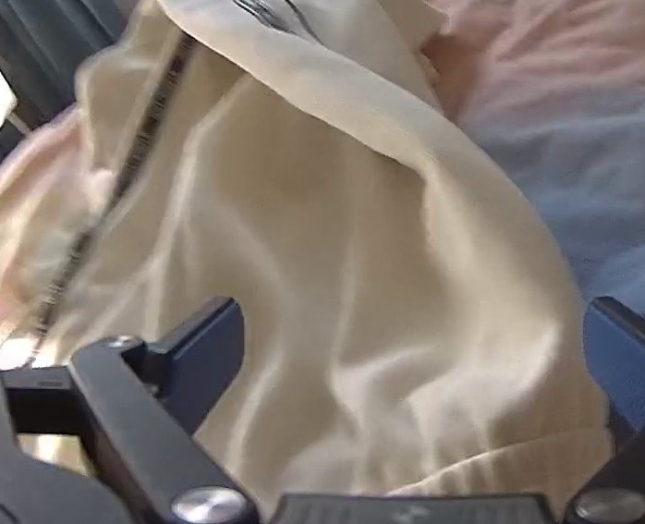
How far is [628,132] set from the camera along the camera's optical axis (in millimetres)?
289

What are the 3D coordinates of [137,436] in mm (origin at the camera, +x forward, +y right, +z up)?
(76, -21, -20)

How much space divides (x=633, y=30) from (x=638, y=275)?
167 millimetres

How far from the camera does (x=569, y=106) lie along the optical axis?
0.328 meters

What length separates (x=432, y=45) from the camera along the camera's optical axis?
0.439 m

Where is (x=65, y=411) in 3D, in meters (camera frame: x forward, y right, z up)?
(0.092, -0.037, -0.022)

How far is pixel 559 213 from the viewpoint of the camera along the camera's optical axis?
0.948ft

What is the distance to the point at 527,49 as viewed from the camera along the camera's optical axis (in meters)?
0.377

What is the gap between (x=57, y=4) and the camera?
1.702 metres

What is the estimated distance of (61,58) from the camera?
1.803m

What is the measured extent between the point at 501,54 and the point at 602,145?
0.120m

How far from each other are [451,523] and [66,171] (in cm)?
61.3

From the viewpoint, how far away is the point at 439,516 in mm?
60

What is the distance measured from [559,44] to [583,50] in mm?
20

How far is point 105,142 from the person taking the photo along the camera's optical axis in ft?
1.770

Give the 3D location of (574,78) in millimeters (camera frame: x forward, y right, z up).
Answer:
(338, 133, 96)
